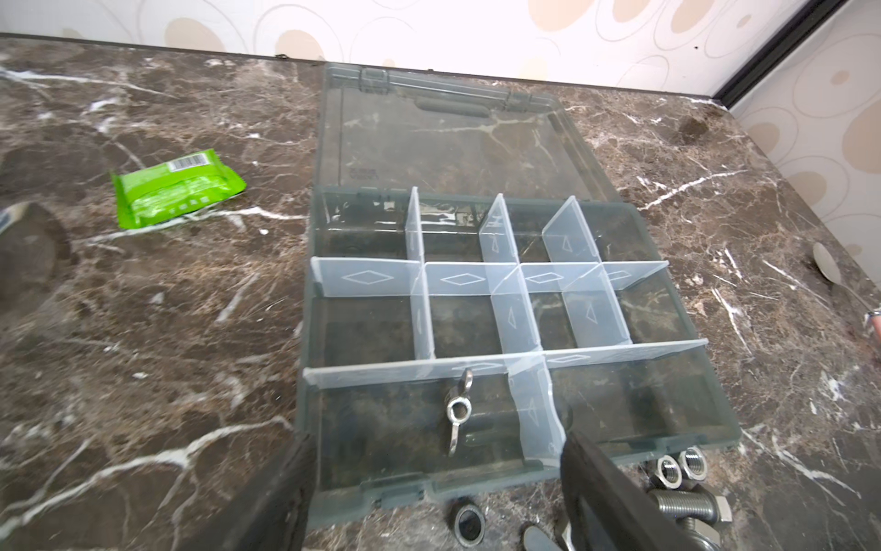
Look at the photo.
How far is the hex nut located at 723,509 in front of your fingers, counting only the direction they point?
About 6 cm.
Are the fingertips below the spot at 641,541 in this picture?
No.
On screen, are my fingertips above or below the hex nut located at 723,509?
In the photo, the fingertips are above the hex nut located at 723,509.
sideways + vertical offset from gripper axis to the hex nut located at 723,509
The gripper should go 20 cm to the right and 15 cm down.
